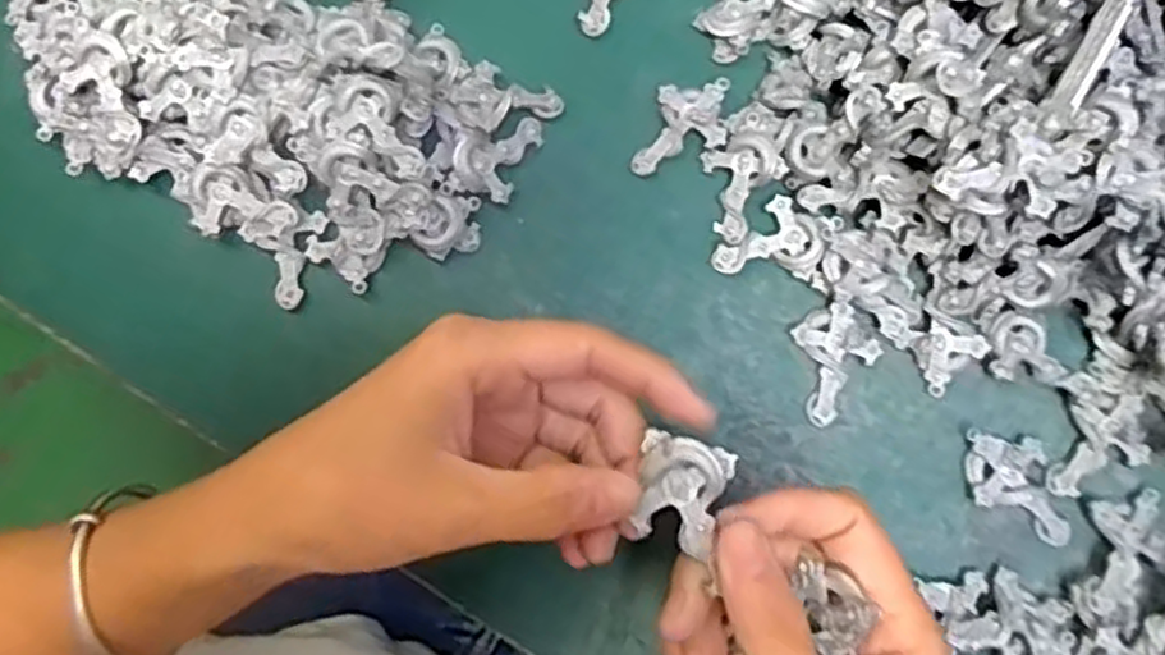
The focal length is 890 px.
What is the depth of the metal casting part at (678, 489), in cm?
24.6
